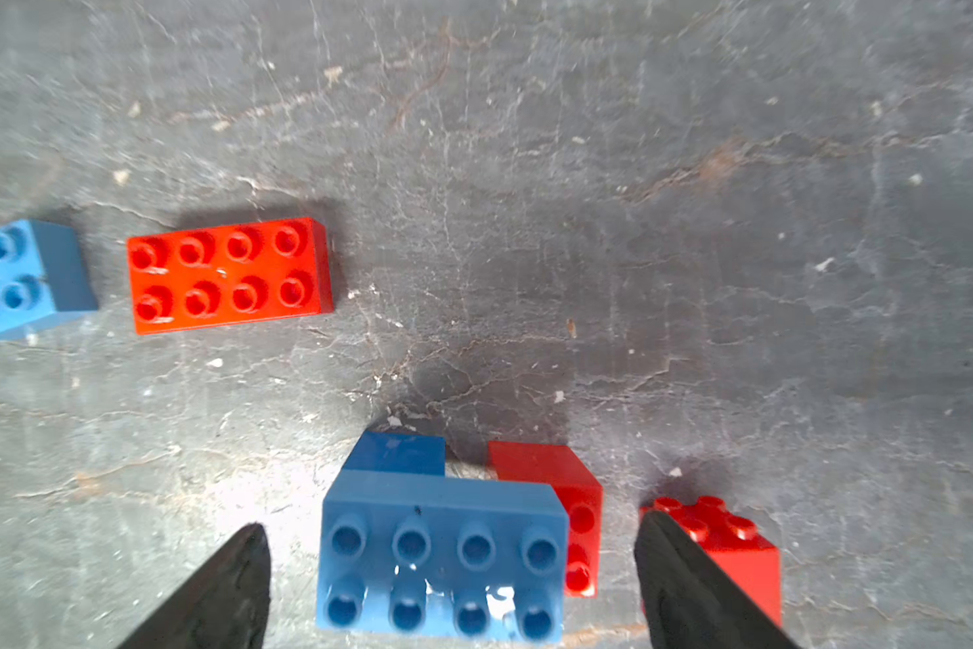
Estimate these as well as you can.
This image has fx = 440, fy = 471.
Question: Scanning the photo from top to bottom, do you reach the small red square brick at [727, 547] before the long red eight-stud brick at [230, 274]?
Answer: no

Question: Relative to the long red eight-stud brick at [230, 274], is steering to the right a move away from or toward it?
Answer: away from

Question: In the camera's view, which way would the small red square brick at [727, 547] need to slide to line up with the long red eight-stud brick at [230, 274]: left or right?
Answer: left

